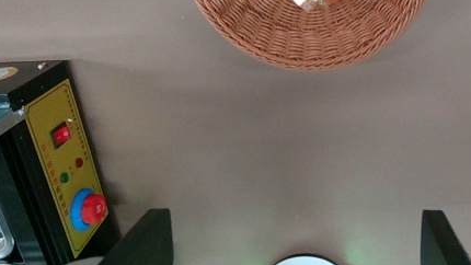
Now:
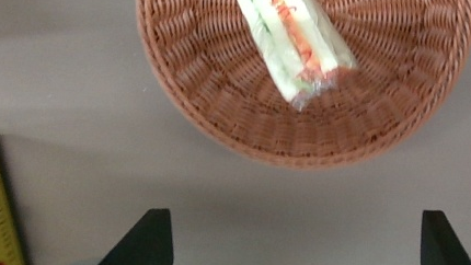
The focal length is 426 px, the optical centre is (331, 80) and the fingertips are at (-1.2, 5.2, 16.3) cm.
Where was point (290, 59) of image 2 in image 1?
out of view
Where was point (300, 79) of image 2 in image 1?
out of view
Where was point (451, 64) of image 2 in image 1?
out of view
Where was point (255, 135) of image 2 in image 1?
[273, 45]
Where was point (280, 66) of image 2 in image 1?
out of view
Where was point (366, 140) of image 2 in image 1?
[360, 45]
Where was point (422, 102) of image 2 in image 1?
[401, 13]
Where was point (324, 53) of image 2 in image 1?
out of view
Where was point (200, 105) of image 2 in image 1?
[230, 23]
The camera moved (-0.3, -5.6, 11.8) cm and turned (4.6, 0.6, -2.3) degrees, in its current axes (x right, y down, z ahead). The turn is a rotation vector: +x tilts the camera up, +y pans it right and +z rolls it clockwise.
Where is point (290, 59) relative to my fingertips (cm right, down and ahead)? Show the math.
Match in image 1: out of view, so can't triangulate
Estimated depth ≈ 31.4 cm
Right of the camera = (x - centre x) * depth / focal length = (290 - 331) * 31.4 / 426 = -3.0 cm
Down from the camera = (y - centre y) * depth / focal length = (59 - 80) * 31.4 / 426 = -1.5 cm
Offset = (right, down, depth) - fingertips = (-3.0, -1.5, 31.4) - (-1.2, 5.2, 16.3) = (-1.8, -6.7, 15.1) cm
Between the fingers? no
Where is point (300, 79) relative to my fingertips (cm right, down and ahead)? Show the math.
Match in image 1: out of view, so can't triangulate
Estimated depth ≈ 30.8 cm
Right of the camera = (x - centre x) * depth / focal length = (300 - 331) * 30.8 / 426 = -2.2 cm
Down from the camera = (y - centre y) * depth / focal length = (79 - 80) * 30.8 / 426 = -0.1 cm
Offset = (right, down, depth) - fingertips = (-2.2, -0.1, 30.8) - (-1.2, 5.2, 16.3) = (-1.0, -5.3, 14.5) cm
Between the fingers? no
